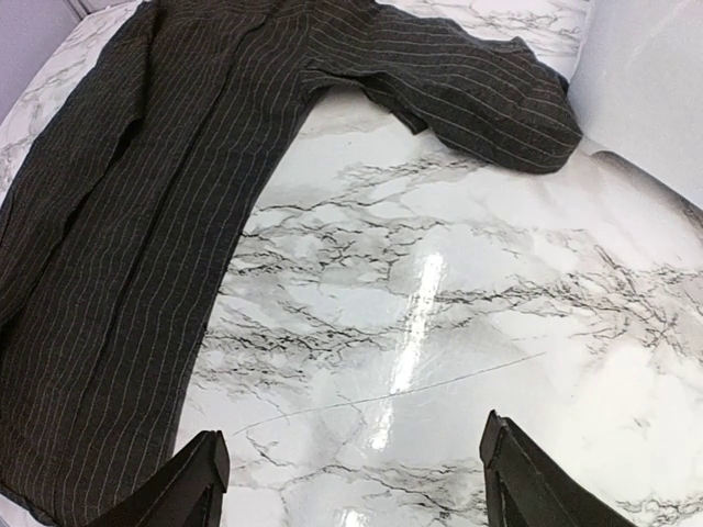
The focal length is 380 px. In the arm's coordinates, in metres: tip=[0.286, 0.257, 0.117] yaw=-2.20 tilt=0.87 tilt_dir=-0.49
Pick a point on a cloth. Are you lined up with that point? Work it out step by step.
Cloth: at (127, 203)
Spot straight below the gripper: (377, 431)
Gap right in the picture ≈ -0.194 m
Gap up in the picture ≈ 0.162 m
Picture right, in the arm's axes = (cos(yaw), sin(yaw)) = (cos(-2.20), sin(-2.20)) = (-0.589, -0.808)
Picture up, in the arm's axes = (-sin(yaw), cos(yaw)) = (0.808, -0.589)
Move = gap right * picture right + gap up * picture up = -0.194 * (-0.589, -0.808) + 0.162 * (0.808, -0.589) = (0.245, 0.061) m
Goal = tip + move = (0.286, 0.257) + (0.245, 0.061) = (0.531, 0.318) m
Distance to move = sqrt(0.245^2 + 0.061^2) = 0.252 m
Lined up (within 0.02 m)? 0.252 >= 0.02, so no
